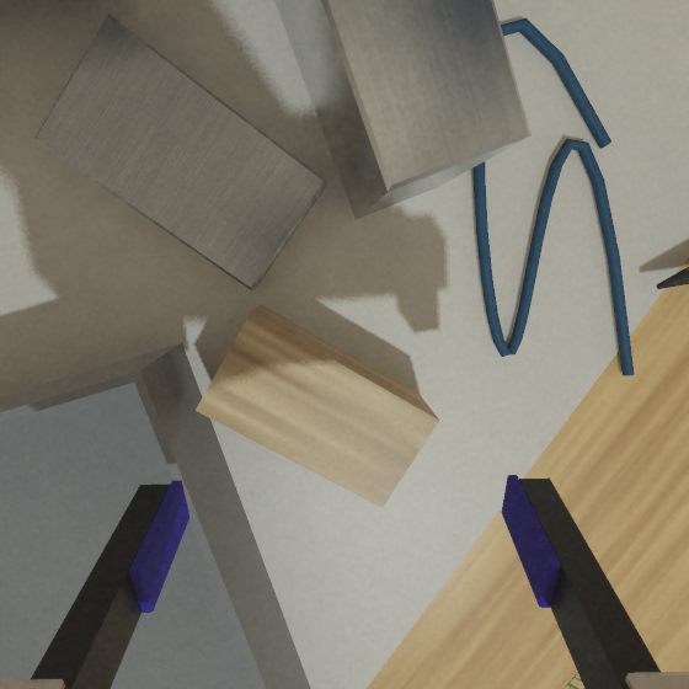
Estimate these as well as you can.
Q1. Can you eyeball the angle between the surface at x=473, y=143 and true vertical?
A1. approximately 90°

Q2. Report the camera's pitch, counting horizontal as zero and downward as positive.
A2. approximately 79°

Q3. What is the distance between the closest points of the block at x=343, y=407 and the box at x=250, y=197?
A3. approximately 0.2 in

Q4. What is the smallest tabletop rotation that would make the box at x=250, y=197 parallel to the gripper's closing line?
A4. approximately 37°

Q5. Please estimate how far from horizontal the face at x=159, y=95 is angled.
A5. approximately 0°

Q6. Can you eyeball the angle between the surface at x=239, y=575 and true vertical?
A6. approximately 0°

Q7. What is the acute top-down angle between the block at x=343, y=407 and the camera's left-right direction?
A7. approximately 31°

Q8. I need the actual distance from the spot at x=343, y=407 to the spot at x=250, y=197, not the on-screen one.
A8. approximately 2.5 in

